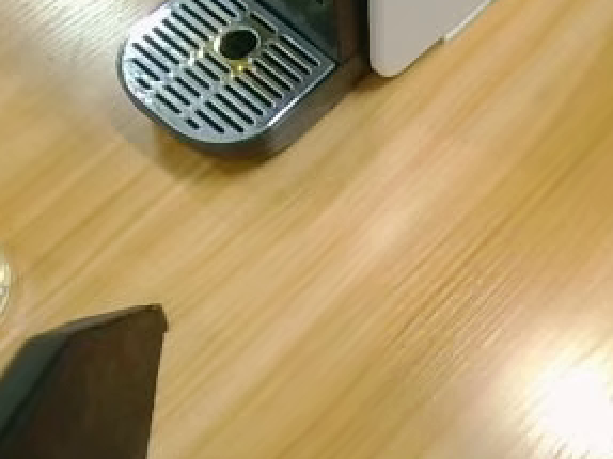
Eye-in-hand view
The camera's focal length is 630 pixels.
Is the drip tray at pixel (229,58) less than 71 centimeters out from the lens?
Yes
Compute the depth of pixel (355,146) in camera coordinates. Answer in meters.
Looks like 0.32 meters.
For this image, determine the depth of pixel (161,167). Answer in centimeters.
The depth is 33 centimeters.
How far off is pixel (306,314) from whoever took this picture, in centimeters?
That's 28 centimeters.
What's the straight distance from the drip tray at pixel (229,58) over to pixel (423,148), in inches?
Somewhere around 4 inches.
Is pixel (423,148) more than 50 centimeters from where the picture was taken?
No
